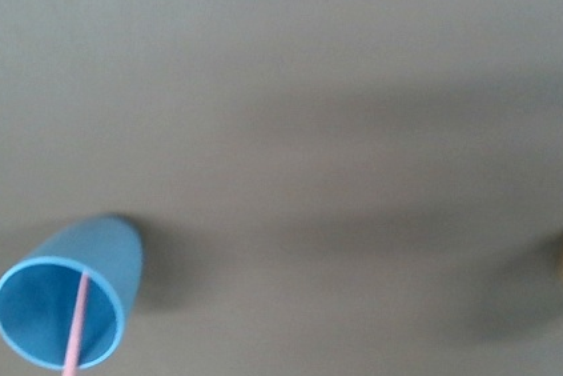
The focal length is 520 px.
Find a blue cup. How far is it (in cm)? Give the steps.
Pixel: (35, 294)
Endpoints: (14, 348), (141, 248)
Apparent size = √((141 - 14)² + (348 - 248)²) = 162 px
Physical size ≈ 10.2 cm
Depth = focal length · physical size / apparent size = 520 · 10.2 / 162 = 32.7 cm
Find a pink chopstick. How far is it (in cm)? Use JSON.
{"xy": [73, 346], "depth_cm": 28.5}
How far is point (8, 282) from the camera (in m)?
0.301
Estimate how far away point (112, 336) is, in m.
0.321
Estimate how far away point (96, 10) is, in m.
0.337
